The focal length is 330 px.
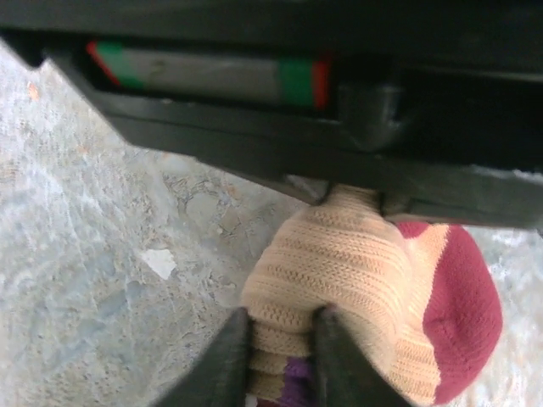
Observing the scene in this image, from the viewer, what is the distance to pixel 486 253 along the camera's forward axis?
178 mm

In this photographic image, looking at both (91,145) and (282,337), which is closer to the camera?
(282,337)

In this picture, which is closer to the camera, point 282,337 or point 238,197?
point 282,337

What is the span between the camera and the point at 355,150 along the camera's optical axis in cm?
3.7

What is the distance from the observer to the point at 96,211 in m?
0.106

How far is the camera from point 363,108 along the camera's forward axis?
0.102 ft

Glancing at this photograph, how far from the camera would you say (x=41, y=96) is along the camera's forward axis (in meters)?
0.111

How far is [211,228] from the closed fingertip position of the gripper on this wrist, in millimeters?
44

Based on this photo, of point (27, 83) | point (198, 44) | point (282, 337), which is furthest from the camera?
point (27, 83)

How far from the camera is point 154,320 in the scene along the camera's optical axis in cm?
10.3

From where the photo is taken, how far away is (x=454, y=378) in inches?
4.73

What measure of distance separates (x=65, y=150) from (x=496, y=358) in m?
0.203

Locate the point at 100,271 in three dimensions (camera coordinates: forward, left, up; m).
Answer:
(0.101, 0.053, -0.021)

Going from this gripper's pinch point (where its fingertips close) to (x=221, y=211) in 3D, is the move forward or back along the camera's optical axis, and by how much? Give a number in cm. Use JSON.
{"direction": "forward", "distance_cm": 2.9}

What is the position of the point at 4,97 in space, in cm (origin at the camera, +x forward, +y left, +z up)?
(10.6, 8.7, 3.4)

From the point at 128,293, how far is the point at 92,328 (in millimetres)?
13

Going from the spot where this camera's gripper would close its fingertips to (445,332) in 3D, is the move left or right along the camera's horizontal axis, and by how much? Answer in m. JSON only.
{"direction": "right", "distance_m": 0.065}

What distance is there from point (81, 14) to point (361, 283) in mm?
82

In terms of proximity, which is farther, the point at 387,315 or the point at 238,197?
the point at 238,197

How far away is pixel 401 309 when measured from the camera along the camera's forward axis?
99 mm

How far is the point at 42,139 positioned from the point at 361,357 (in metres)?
0.113

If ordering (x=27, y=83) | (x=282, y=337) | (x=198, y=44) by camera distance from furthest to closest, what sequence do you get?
(x=27, y=83) > (x=282, y=337) > (x=198, y=44)

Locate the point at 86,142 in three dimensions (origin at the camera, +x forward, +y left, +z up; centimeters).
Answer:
(11.2, 6.4, 2.1)

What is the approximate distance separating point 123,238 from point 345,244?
7.0cm

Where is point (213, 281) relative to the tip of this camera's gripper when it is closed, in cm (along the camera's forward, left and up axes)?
(1.9, 2.3, 0.8)

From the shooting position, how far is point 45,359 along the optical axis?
0.089 meters

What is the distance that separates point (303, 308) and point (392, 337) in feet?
0.098
